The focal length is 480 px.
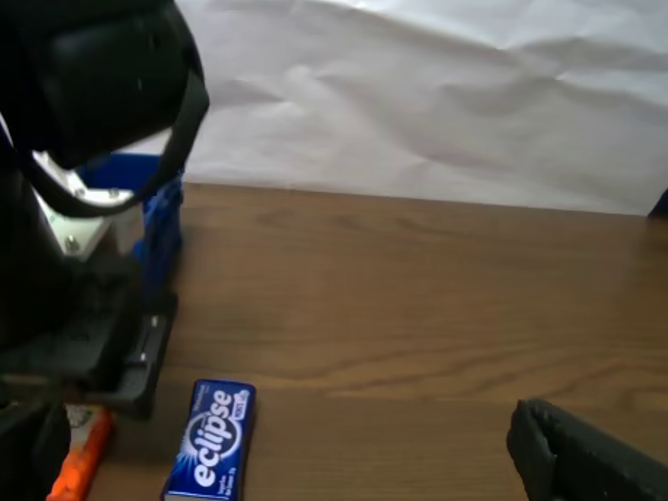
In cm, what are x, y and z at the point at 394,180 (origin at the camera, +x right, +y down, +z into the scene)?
(7.6, -9.0, 62.2)

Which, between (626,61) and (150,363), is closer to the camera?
(150,363)

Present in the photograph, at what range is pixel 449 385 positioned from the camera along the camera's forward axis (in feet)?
1.132

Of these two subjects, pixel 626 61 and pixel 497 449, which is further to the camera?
pixel 626 61

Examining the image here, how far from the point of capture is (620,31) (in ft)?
1.800

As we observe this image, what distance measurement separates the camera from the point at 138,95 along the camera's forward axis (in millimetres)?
151

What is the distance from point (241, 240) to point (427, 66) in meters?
0.291

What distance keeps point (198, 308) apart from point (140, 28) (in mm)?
263

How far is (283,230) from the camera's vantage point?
1.675 ft

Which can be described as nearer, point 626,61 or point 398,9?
point 398,9

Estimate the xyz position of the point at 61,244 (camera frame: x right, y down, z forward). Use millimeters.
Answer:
(-124, -3, 206)

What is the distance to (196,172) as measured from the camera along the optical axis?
1.956ft

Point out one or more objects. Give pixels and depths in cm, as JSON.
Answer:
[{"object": "blue pack", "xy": [212, 440], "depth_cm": 25.0}]

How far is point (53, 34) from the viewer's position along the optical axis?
13.3cm

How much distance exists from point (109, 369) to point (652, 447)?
1.098ft

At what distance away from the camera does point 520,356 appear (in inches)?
15.11

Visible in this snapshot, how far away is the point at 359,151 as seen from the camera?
59.9 cm

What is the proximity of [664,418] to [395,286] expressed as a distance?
0.215 meters
